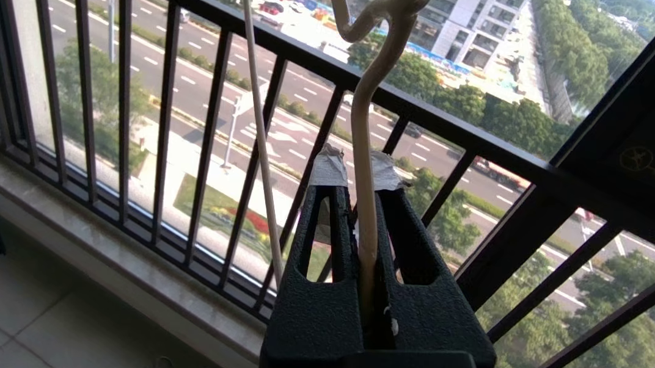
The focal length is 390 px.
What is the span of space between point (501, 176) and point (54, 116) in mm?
1123

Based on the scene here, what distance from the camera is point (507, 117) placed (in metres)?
0.636

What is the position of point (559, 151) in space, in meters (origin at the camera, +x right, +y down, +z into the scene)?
(0.358, -0.051, 0.624)

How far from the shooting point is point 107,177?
113.6cm

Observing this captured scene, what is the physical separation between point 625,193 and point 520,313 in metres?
0.274

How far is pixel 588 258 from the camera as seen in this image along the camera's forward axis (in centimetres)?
62.9

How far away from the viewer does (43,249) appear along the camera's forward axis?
3.923 feet

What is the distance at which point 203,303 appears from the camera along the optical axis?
1.052 metres

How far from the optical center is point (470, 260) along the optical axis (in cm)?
72.1

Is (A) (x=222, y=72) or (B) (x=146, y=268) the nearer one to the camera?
(A) (x=222, y=72)

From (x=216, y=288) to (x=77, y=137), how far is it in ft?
1.918

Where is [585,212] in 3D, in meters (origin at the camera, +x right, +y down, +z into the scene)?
(0.387, 0.042, 0.608)

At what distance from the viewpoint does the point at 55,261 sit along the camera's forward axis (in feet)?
3.896

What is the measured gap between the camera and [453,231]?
730mm

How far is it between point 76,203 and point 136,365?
494mm

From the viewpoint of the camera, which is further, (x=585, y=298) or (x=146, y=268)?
(x=146, y=268)

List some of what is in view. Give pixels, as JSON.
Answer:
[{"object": "hanger", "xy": [363, 113]}]
